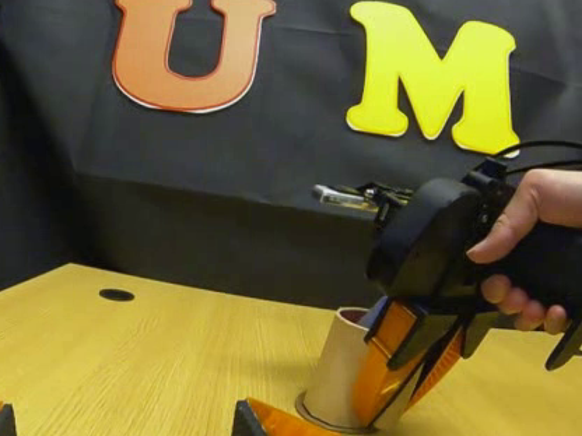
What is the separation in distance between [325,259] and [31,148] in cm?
59.5

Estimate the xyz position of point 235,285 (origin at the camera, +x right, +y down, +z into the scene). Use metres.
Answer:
(-0.094, 0.134, 0.772)

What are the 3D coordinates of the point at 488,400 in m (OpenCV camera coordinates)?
(0.245, 0.221, 0.440)

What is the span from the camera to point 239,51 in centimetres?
77.7

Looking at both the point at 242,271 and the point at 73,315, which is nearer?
the point at 73,315

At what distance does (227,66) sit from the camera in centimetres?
77.2

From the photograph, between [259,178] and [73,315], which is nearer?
[73,315]

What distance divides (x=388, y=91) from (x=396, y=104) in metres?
0.029

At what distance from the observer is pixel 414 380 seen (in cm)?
32.0

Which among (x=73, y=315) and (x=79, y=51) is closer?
(x=73, y=315)

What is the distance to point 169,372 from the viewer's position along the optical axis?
15.39 inches

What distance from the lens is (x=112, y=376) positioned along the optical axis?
350 millimetres

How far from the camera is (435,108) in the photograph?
2.596ft

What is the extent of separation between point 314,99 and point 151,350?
1.859 ft

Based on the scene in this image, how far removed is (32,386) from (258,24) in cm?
77.3

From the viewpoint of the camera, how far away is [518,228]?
249 mm

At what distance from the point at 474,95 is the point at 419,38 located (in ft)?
0.525

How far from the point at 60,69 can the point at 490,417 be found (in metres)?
0.905

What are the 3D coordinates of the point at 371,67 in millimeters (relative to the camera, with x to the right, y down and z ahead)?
(166, -307, 785)

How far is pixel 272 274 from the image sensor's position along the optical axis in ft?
2.549

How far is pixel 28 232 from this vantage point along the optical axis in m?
0.747
